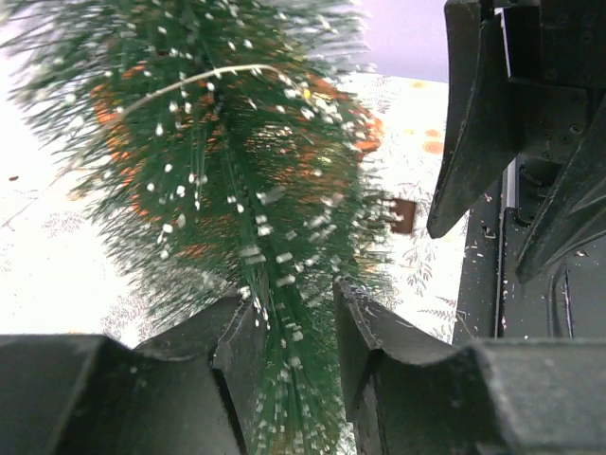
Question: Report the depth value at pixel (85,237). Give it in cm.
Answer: 46.3 cm

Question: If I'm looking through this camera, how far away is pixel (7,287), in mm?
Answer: 411 mm

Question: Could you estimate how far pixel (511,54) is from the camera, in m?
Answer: 0.194 m

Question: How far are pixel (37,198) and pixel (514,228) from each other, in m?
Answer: 0.640 m

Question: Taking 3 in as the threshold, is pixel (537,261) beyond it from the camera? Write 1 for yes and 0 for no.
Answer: 1

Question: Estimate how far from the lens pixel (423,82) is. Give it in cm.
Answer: 72.2 cm

